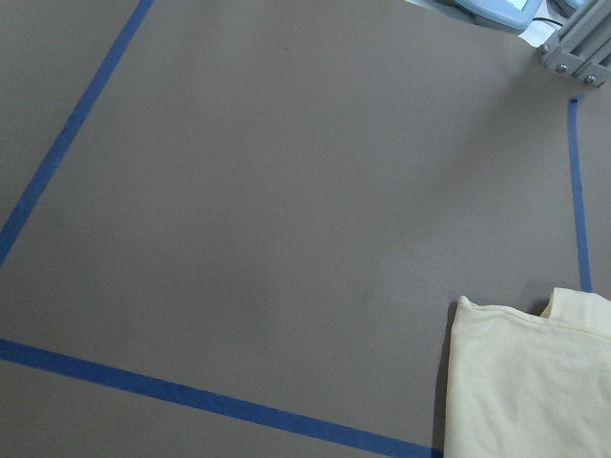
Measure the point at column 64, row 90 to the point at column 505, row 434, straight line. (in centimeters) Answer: About 37.1 centimeters
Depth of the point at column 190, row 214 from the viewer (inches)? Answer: About 11.5 inches
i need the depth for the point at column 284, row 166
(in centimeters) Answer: About 32.3 centimeters
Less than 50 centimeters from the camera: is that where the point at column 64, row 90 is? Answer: Yes
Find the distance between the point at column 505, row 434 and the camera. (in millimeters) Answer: About 278 millimeters
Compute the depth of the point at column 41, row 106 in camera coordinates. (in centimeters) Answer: About 29.8 centimeters
